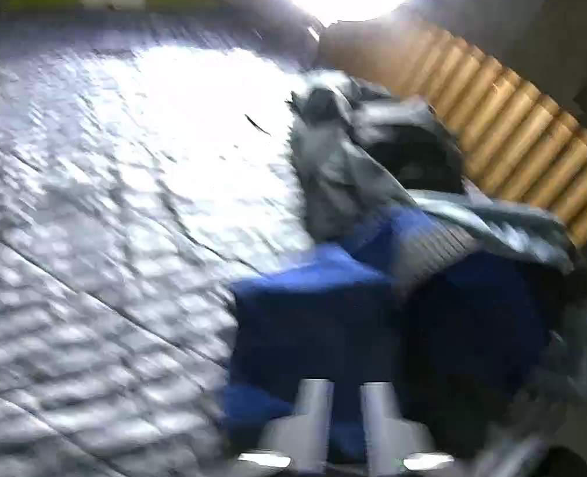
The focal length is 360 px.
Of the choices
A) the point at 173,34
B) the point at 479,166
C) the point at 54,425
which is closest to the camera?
the point at 54,425

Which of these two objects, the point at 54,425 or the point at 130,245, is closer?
the point at 54,425

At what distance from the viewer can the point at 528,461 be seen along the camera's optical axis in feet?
0.76

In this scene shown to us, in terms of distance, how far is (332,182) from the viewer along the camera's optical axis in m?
0.40

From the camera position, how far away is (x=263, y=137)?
0.51m

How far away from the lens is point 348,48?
1.06 meters

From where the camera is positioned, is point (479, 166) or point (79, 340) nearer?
point (79, 340)

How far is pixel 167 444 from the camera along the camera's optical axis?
188mm

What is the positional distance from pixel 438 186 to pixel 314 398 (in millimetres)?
446

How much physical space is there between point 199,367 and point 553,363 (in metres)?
0.37

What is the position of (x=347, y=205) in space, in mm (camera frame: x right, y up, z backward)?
(57, 35, -380)

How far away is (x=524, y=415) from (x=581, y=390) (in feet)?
0.40

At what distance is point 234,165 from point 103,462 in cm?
35.0

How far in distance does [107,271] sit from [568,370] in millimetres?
516

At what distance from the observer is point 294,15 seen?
129.0 cm

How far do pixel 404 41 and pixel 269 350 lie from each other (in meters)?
0.97

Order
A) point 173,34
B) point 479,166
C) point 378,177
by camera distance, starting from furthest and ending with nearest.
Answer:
point 173,34 → point 479,166 → point 378,177

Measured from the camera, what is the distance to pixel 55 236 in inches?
10.74

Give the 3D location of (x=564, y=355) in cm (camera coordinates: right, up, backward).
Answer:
(34.1, -13.8, -33.9)

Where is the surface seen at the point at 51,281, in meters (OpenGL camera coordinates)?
(-0.198, -0.025, -0.241)

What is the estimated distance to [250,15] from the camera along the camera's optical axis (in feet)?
4.16

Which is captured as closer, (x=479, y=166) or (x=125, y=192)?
(x=125, y=192)

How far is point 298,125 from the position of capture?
0.51 meters
